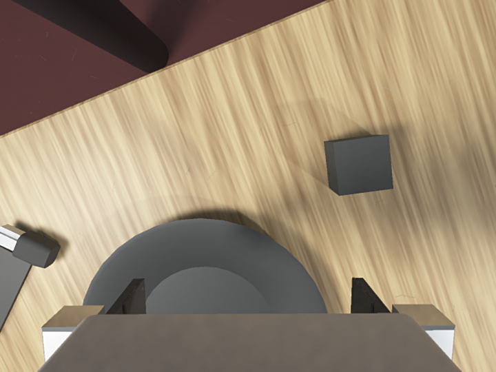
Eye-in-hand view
[request] Does the block @ (x=359, y=164) appear on the right-hand side relative to the gripper?
[reply] Yes
[request] Compute the x-y correction (end-effector frame, no approach) needed to point the gripper at the plug @ (x=29, y=246). In centimetres, please.
[reply] left by 13.7, up by 0.2
[request] Left of the end effector or right of it, where's the plate @ (x=207, y=272)?
[reply] left
